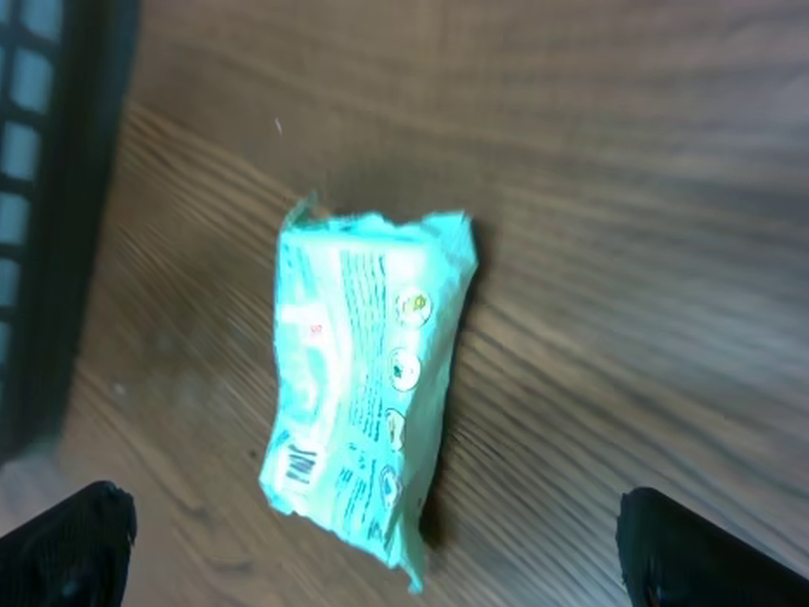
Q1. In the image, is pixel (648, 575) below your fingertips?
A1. Yes

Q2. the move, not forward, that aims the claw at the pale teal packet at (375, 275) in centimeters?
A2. Left 0.4 cm, up 0.9 cm

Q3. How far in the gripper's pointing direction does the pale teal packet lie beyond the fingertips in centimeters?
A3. 8.8 cm

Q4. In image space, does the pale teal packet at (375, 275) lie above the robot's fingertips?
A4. Yes

